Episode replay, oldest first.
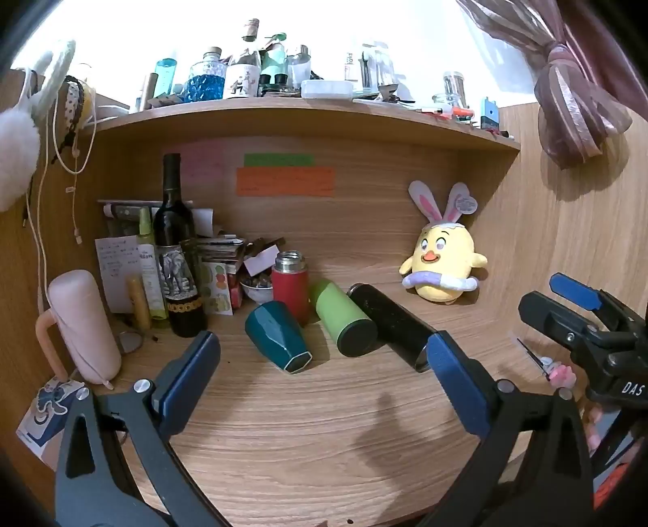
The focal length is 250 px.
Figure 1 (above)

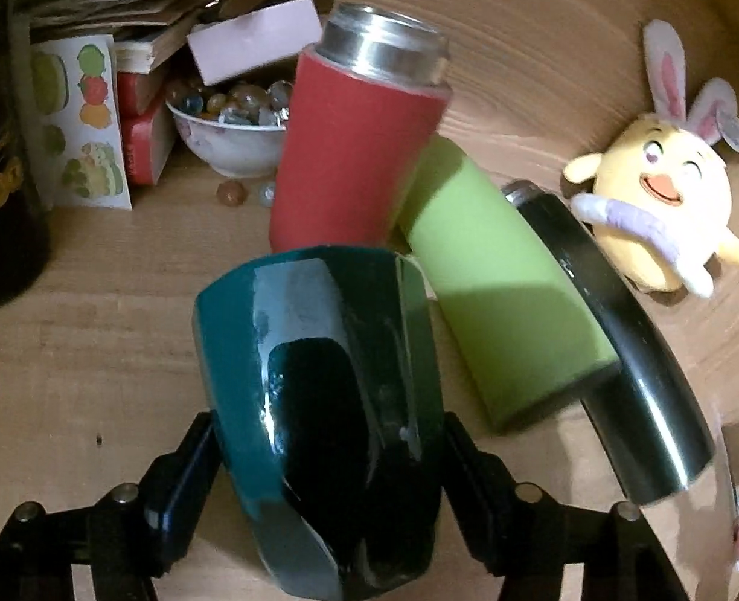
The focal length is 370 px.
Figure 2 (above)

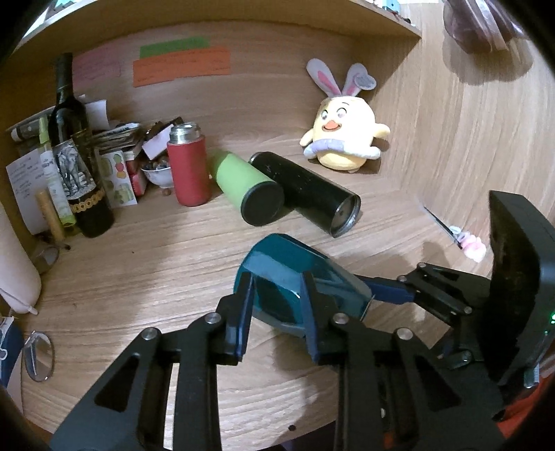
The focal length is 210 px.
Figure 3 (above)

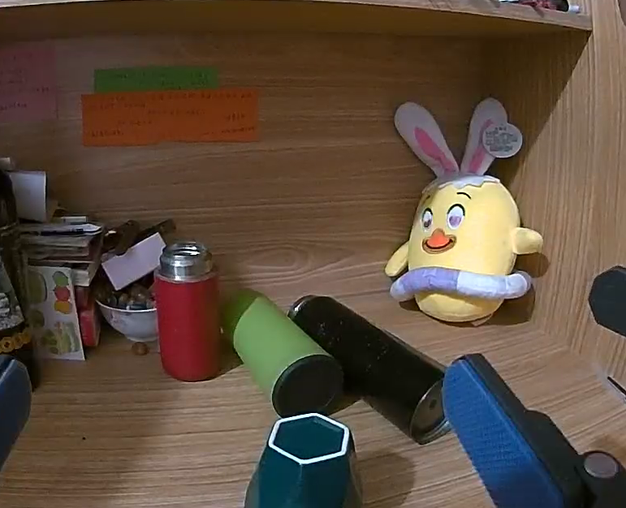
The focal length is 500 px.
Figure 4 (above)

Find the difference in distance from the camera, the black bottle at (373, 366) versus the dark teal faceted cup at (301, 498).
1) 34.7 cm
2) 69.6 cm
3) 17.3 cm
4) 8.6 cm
3
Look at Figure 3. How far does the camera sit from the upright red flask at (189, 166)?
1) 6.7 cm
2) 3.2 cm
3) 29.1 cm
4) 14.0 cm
3
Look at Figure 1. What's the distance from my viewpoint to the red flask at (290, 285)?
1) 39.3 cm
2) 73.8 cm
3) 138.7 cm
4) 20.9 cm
1
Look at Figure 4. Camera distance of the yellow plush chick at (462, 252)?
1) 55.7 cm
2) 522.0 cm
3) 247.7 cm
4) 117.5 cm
1
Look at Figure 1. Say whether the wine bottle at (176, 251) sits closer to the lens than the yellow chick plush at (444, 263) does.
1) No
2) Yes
2
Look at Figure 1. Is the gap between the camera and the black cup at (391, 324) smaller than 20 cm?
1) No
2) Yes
1
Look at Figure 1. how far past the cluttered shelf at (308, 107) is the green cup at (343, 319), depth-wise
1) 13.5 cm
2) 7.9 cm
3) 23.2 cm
2
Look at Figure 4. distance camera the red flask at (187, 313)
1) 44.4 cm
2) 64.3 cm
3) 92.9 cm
1
